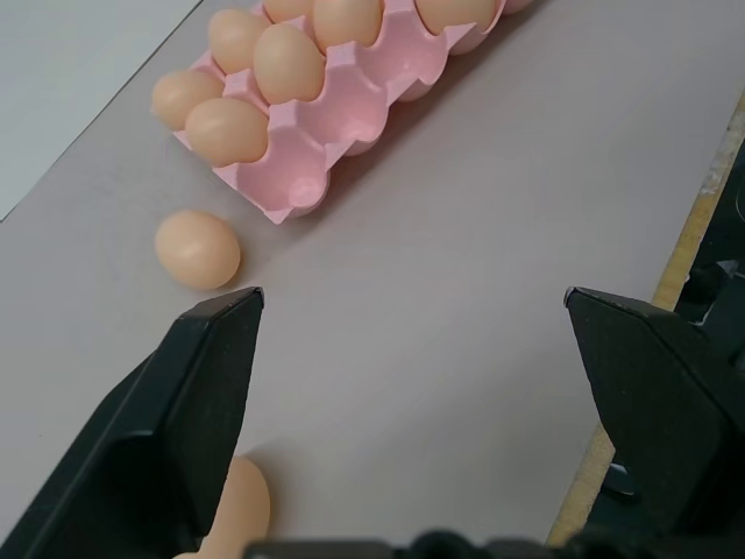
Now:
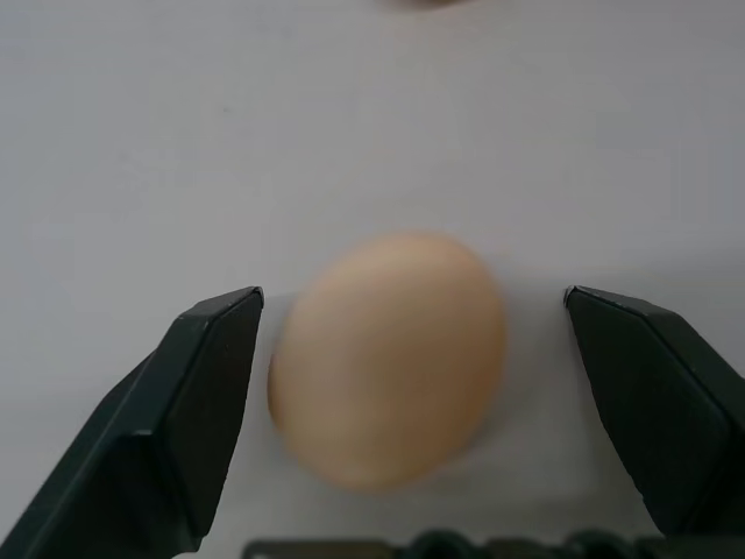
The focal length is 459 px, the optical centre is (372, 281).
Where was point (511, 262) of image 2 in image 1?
[283, 438]
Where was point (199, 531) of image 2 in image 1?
on the gripper
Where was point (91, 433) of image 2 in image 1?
on the gripper
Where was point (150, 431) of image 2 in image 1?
on the gripper
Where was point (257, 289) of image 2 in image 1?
on the gripper
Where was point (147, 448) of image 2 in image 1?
on the gripper
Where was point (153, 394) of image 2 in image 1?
on the gripper
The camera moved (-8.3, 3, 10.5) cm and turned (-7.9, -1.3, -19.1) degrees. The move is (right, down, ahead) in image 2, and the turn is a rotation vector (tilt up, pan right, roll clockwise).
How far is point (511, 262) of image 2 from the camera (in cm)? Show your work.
Same point in image 1: (283, 438)
Lens distortion: small
Without the rotation = (283, 438) rotated by (7.9, 1.3, 19.1) degrees = (262, 336)
Shift in x = 262 − 511 = -249 px
Pixels from centre = 262 − 372 = -110 px
Depth = (focal length × move right − pixels from centre × move ahead) / shift = (459 × (-8.3) − (-110) × 10.5) / (-249) = (-3809.7 − (-1155)) / (-249) = -2654.7 / (-249) = 10.7 cm
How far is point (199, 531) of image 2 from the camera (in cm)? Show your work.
Same point in image 1: it moves with the camera, so can't triangulate
Depth ≈ 6.7 cm
